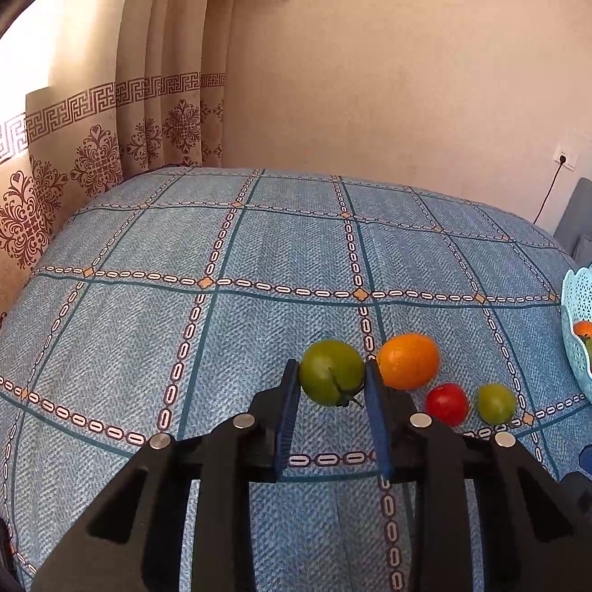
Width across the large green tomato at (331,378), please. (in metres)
Something like 0.028 metres.
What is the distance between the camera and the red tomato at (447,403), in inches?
Roughly 6.0 inches.
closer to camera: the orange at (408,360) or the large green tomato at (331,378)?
The large green tomato, it seems.
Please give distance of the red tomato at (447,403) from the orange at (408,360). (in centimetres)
roughly 3.7 centimetres
